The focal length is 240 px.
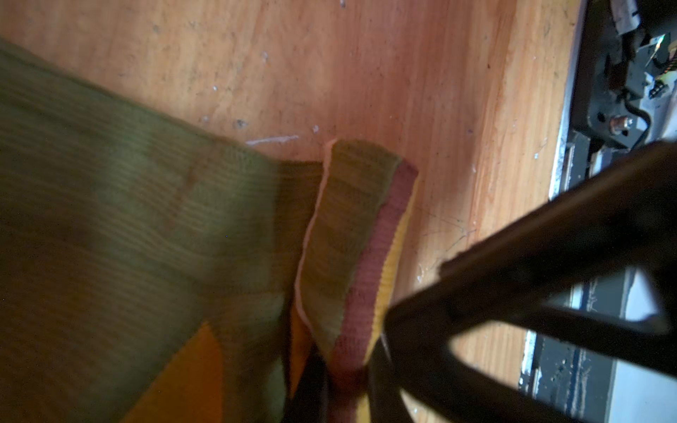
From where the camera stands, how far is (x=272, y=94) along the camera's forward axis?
0.093 metres

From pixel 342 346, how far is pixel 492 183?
0.122 meters

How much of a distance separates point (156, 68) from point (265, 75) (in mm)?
35

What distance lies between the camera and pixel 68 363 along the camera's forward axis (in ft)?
0.240

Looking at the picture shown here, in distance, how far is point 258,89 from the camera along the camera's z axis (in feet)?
0.297

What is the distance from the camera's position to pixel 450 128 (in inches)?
4.93

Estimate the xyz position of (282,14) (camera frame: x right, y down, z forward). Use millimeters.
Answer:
(-24, -69, 92)

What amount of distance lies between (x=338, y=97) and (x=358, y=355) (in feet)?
0.299

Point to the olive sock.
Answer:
[146, 219]

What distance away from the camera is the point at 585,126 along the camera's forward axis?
6.38 inches

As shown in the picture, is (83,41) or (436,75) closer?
(83,41)

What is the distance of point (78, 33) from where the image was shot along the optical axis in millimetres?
72

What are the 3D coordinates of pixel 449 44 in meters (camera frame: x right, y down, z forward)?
(0.054, -0.077, 0.122)

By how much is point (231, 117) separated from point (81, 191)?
0.049m

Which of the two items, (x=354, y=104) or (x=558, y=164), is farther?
(x=558, y=164)

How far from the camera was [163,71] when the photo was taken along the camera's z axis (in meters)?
0.080

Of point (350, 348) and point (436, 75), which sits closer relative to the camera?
point (350, 348)

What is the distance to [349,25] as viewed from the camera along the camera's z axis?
0.102 metres
